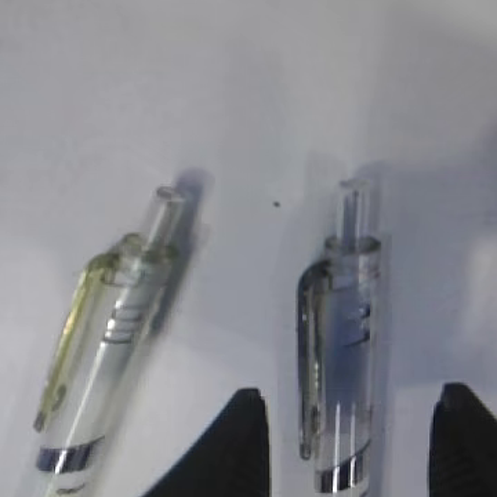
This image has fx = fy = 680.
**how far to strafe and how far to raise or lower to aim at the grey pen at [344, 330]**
0 millimeters to the right / 9 millimeters up

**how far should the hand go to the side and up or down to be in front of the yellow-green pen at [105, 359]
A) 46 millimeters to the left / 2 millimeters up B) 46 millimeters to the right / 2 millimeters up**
A

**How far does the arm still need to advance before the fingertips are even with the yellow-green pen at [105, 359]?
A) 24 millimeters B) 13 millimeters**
B

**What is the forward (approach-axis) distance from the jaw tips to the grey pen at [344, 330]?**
12 millimeters

